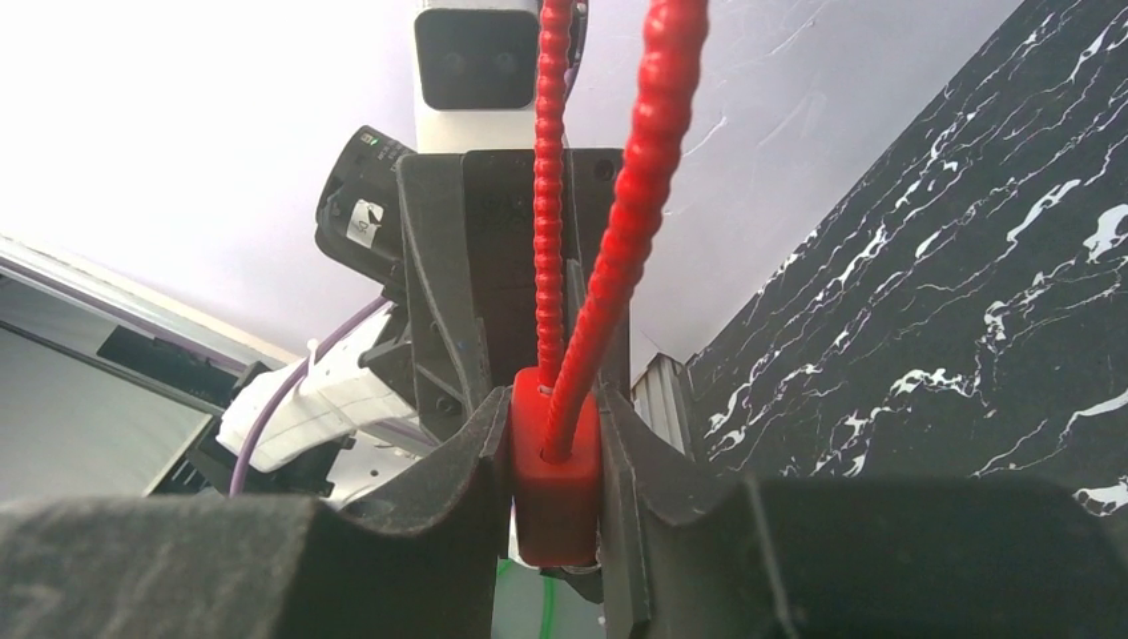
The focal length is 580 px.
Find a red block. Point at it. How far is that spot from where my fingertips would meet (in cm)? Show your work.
Where the fingertips would meet: pixel (557, 399), depth: about 14.9 cm
Red block: pixel (558, 489), depth: about 11.1 cm
Ahead = object depth - fingertip depth = 11.1 - 14.9 = -3.8 cm
Right of the fingertips: about 0.1 cm
Down from the fingertips: about 1.2 cm
Straight-line distance = sqrt(ahead^2 + right^2 + down^2) = sqrt((-3.8)^2 + 0.1^2 + 1.2^2) = 4.0 cm
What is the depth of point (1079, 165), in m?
0.38
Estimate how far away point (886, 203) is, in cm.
53.8
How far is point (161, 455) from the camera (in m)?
2.60
